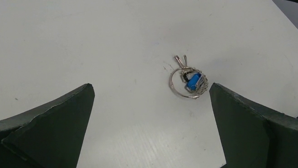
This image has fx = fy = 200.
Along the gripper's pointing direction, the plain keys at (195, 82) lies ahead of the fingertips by 17.6 cm.
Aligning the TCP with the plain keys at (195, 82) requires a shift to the right.
